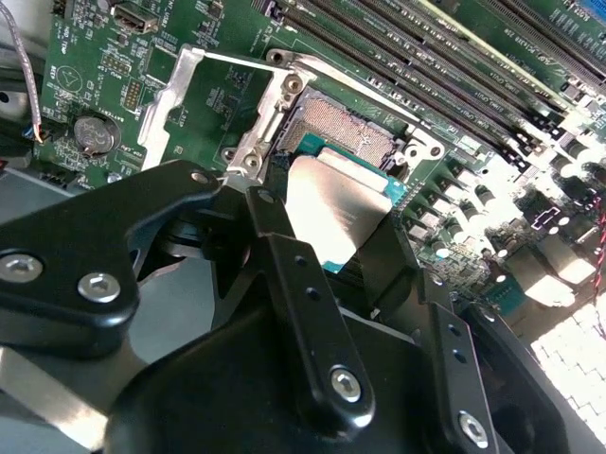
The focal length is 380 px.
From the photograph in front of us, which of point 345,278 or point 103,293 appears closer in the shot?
point 103,293

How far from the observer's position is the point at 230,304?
0.10m

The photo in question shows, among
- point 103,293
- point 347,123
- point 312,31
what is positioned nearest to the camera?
point 103,293

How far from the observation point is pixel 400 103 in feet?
0.60

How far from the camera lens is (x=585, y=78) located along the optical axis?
16.9 cm

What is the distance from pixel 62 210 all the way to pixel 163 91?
0.232ft

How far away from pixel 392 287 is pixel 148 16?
152 mm

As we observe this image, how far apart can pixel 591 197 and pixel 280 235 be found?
0.19 meters

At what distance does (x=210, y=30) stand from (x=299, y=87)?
4.7cm

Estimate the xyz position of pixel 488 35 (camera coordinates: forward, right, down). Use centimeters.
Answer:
(16.4, 8.2, -8.4)

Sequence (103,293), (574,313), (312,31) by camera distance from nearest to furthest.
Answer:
1. (103,293)
2. (312,31)
3. (574,313)

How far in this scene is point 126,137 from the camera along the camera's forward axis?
0.20m

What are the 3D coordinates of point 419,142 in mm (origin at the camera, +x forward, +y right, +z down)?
(191, 60, -42)

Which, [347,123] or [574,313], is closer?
[347,123]

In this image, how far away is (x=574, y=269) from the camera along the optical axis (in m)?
0.21

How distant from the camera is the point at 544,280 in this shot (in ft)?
0.70

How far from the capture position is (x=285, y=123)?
0.19m

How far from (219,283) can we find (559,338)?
214 millimetres

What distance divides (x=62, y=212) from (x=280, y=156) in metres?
0.08

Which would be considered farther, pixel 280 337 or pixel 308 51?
pixel 308 51

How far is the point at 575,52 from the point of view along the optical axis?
0.16m

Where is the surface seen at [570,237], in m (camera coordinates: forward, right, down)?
(0.215, 0.156, 0.008)

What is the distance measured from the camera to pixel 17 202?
0.629 ft
